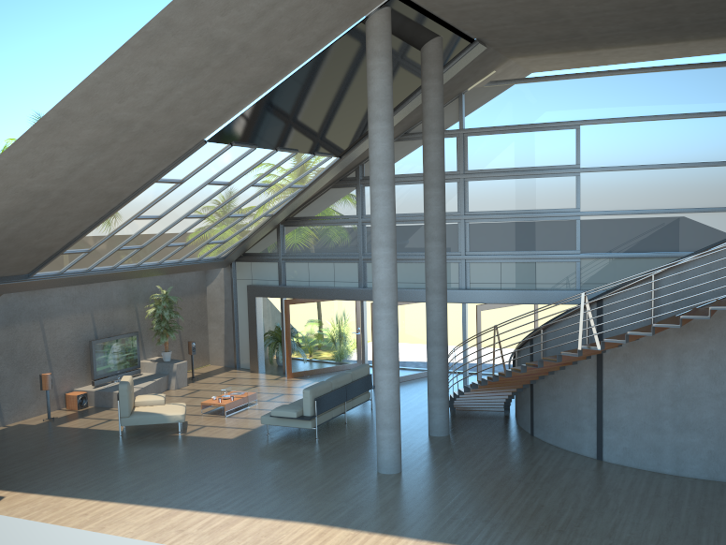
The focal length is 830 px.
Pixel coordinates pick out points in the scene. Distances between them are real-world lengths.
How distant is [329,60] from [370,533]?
709 cm

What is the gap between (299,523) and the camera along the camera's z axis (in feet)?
34.8

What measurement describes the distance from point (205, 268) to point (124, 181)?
755cm

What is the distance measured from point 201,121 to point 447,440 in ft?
22.3

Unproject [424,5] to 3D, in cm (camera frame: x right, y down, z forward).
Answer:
(93, -409, 1290)

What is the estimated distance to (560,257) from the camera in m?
17.6

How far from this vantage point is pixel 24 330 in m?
16.8

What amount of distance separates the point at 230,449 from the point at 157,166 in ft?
16.3

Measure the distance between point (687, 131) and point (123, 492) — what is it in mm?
12566

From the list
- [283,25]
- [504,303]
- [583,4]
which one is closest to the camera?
[283,25]

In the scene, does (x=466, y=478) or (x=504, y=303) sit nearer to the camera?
(x=466, y=478)

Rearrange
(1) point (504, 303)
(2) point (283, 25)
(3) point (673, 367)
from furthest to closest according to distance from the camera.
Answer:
(1) point (504, 303), (3) point (673, 367), (2) point (283, 25)

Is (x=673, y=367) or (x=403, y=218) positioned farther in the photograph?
(x=403, y=218)

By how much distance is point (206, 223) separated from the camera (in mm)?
17732

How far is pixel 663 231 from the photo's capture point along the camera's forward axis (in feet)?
55.9

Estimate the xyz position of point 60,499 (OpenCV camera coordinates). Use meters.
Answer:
(-4.37, 3.27, 11.74)

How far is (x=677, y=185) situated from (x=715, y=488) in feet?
23.6

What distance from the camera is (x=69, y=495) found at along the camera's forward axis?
11.9 meters

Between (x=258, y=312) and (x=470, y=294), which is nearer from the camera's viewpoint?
(x=470, y=294)

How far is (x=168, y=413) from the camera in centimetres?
1526

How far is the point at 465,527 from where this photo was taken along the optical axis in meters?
10.4

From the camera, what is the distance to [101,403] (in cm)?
1775

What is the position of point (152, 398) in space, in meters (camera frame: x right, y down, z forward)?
(-4.08, 2.43, 15.84)
